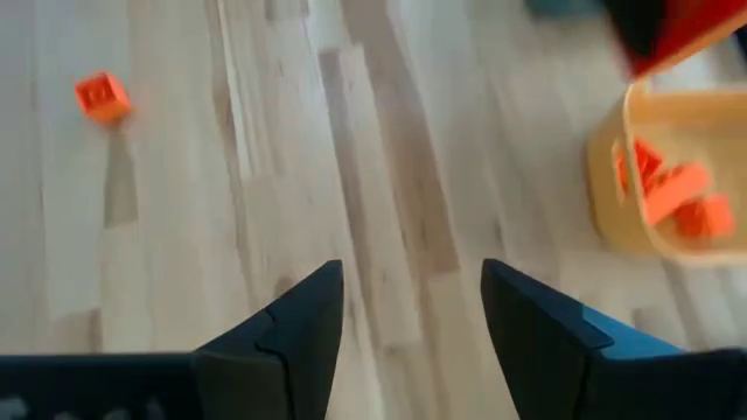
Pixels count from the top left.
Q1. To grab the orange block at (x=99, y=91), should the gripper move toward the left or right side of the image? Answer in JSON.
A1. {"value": "left"}

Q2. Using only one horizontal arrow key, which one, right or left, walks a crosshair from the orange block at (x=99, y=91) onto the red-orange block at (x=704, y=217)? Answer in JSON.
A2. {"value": "right"}

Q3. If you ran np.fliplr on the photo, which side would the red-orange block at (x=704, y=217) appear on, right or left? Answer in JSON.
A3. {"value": "left"}

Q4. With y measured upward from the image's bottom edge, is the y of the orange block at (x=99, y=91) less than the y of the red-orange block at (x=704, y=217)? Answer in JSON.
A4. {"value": "no"}

